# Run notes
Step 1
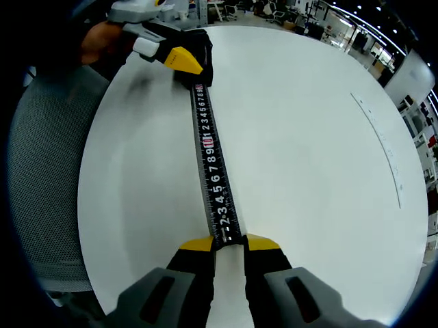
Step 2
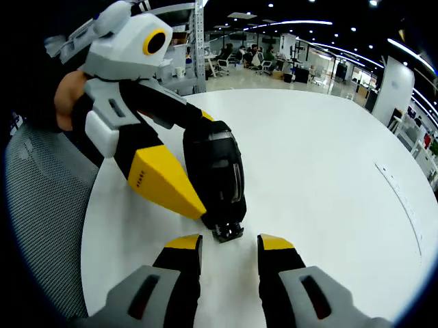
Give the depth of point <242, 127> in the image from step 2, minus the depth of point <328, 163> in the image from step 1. 0.112 metres
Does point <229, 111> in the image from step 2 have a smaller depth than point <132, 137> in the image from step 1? Nope
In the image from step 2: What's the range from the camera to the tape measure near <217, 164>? 0.100 metres
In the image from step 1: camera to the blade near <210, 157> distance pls 0.134 metres
